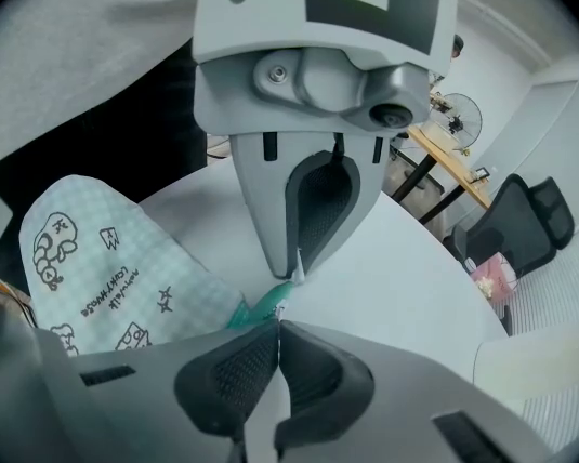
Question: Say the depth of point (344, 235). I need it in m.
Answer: Point (344, 235) sits 0.126 metres from the camera.

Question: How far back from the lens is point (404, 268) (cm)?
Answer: In camera coordinates, point (404, 268) has a depth of 17.0 centimetres.

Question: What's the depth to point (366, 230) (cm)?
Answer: From where the picture was taken, point (366, 230) is about 18.7 centimetres away.

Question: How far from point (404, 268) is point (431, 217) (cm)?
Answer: Straight-line distance, point (431, 217) to point (404, 268): 146.4 centimetres.

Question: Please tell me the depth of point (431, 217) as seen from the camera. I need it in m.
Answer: Seen from the camera, point (431, 217) lies at a depth of 1.153 metres.

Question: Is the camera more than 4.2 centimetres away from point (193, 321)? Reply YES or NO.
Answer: YES

